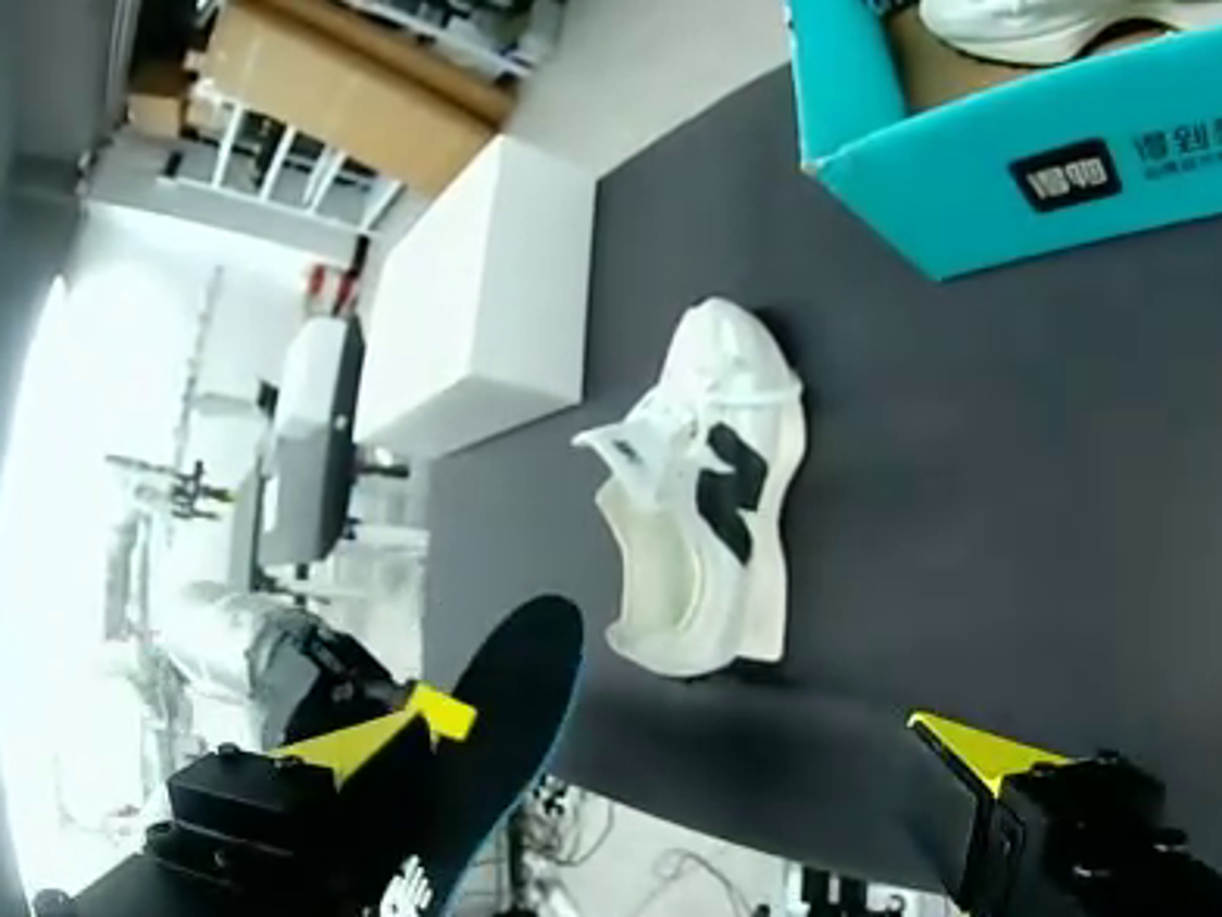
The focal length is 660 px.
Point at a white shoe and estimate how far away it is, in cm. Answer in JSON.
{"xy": [706, 456], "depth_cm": 45.3}
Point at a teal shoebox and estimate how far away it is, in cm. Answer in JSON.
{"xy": [1080, 148], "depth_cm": 25.1}
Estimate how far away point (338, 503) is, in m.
1.61
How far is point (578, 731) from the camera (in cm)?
63.7
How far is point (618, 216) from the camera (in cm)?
71.3
